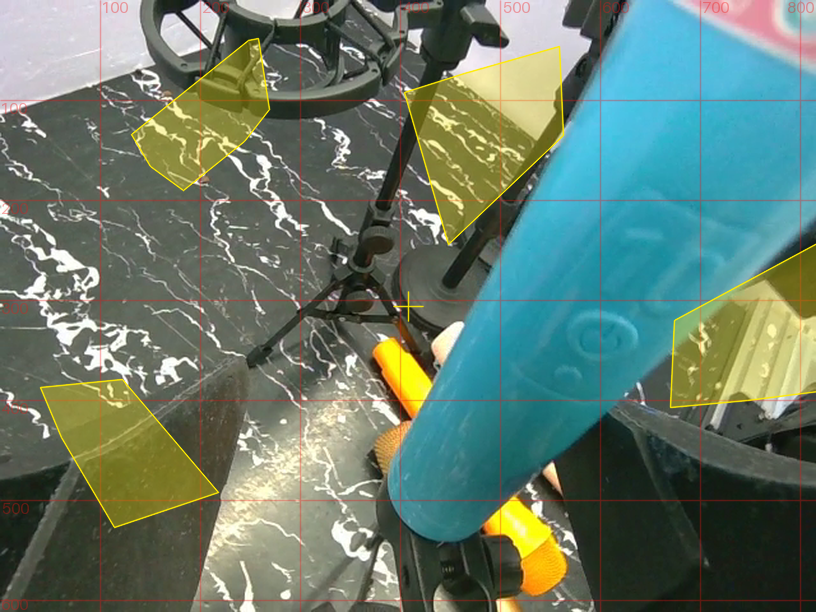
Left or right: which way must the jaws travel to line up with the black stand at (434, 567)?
right
